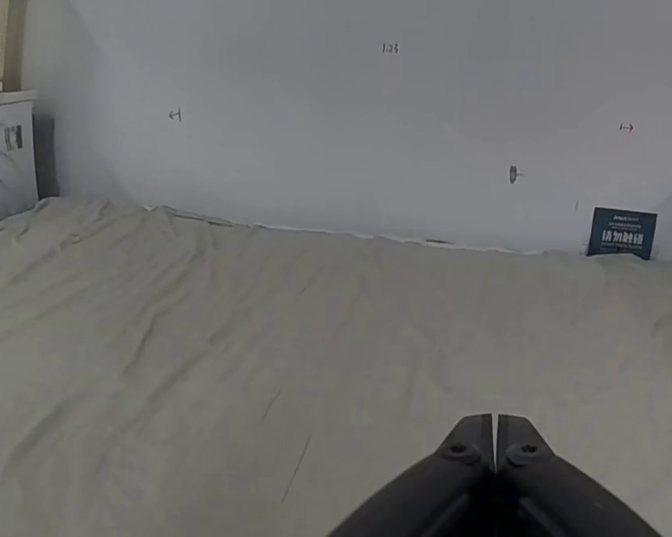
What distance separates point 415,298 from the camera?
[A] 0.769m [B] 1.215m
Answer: [A] 0.769m
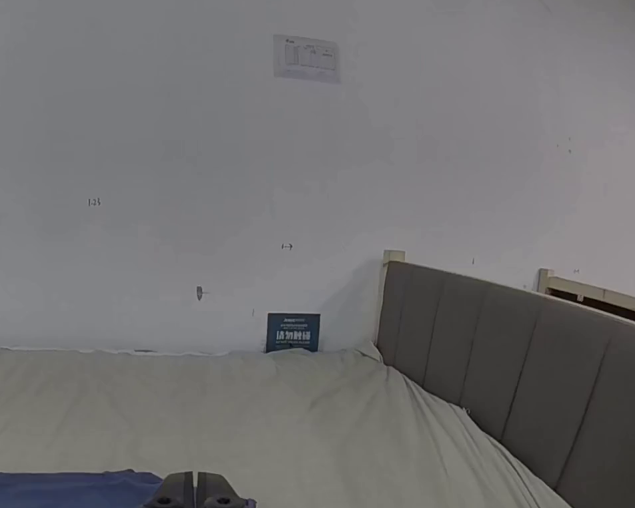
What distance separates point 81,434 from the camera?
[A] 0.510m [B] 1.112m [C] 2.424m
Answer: [A] 0.510m
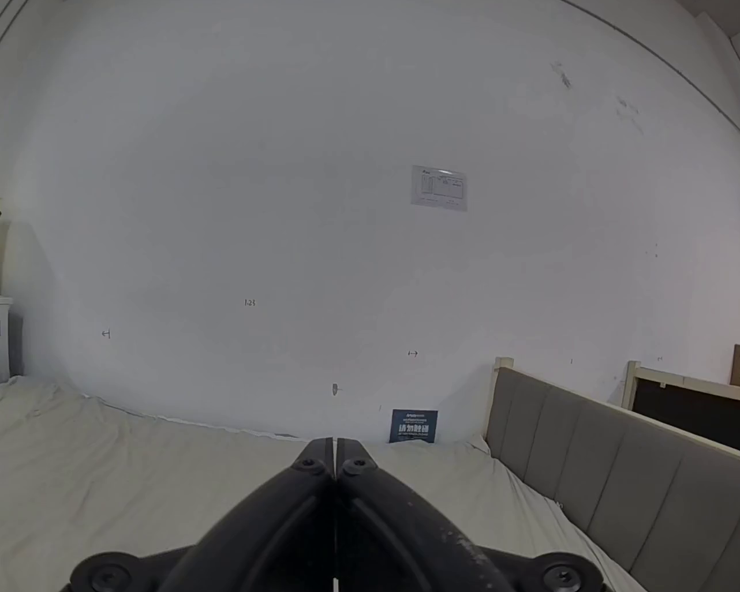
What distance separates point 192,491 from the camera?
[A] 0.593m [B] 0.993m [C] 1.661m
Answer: [A] 0.593m
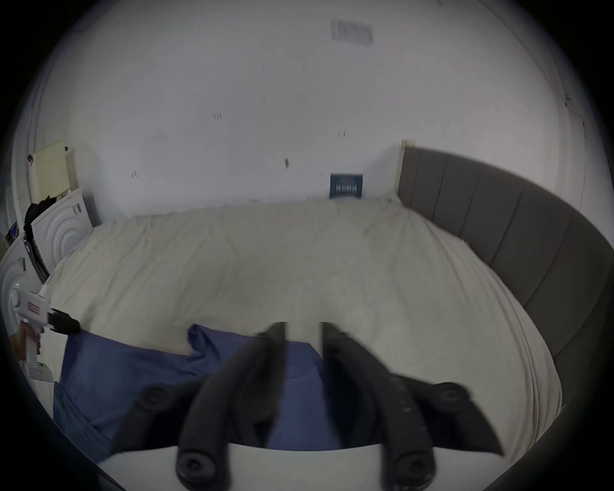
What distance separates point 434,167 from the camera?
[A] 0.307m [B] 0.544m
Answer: [B] 0.544m
